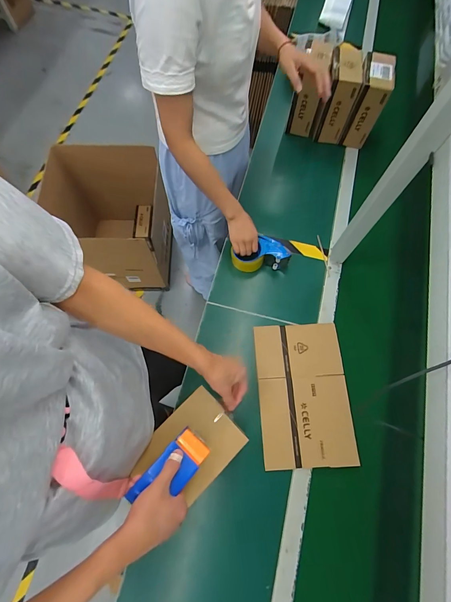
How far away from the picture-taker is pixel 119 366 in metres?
0.505

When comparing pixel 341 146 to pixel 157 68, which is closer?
pixel 157 68

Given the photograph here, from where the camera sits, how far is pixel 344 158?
3.434ft

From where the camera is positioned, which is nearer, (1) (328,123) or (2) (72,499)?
(2) (72,499)

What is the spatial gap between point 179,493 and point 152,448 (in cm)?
13.7

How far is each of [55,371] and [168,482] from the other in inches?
10.01

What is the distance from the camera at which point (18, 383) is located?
266mm

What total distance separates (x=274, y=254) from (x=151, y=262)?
0.715m

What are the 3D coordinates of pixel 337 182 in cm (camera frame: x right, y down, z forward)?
(40.4, -42.9, 107.7)

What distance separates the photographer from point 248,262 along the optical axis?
2.693 feet

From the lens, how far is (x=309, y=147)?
107.2cm

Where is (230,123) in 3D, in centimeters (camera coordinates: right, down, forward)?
(1.3, -45.9, 77.8)

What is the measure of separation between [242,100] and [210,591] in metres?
1.118

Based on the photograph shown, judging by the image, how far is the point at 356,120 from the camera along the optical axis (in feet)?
3.090

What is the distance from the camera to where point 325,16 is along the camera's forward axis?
1234mm

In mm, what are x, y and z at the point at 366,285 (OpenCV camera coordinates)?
(433, -48, 913)

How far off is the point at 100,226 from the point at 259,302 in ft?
4.764

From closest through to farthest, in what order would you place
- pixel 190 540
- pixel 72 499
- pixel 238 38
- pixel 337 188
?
pixel 72 499
pixel 238 38
pixel 190 540
pixel 337 188

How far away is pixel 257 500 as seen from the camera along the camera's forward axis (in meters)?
0.678

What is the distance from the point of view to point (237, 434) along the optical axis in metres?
0.572

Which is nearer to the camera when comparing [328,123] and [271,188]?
[328,123]

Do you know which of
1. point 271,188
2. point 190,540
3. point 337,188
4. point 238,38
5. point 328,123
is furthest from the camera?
point 271,188

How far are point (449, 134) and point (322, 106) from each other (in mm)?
583
